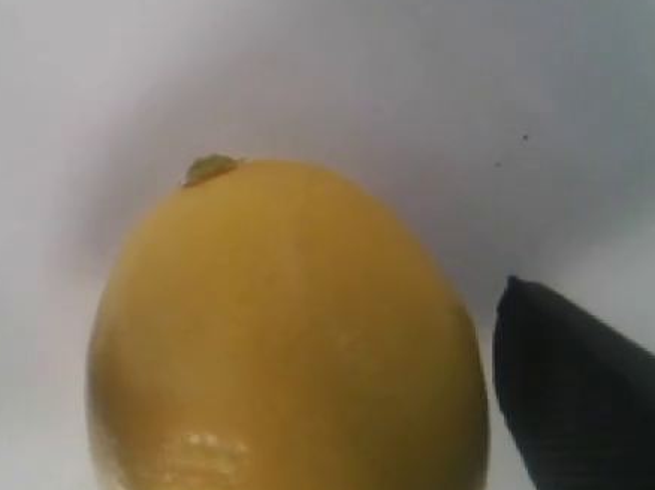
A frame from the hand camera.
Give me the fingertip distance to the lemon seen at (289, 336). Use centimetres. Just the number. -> 3.5
